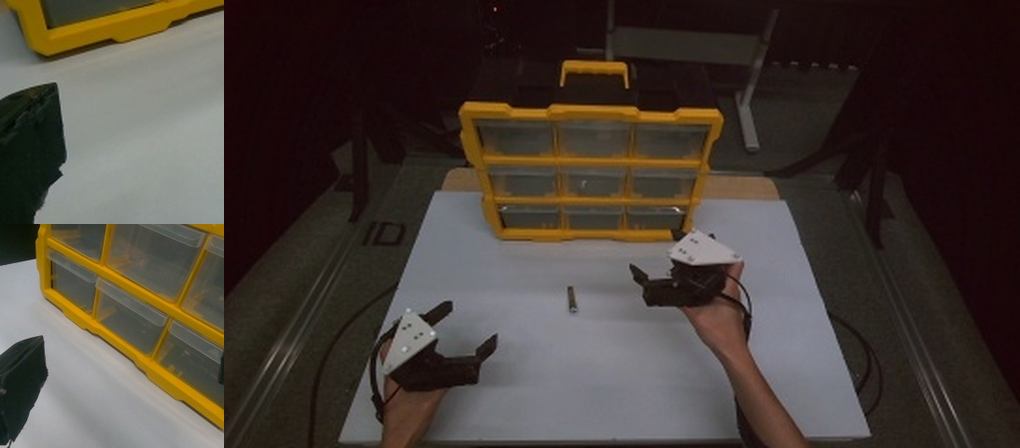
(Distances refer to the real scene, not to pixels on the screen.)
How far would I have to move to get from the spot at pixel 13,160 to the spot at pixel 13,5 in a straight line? They're about 22.4 centimeters apart.
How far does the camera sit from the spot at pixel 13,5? That's 27.6 centimeters.
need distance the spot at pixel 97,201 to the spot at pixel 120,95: approx 9.3 centimeters
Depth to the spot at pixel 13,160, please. Depth: 7.8 centimeters.
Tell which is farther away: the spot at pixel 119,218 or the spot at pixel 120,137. It's the spot at pixel 120,137.
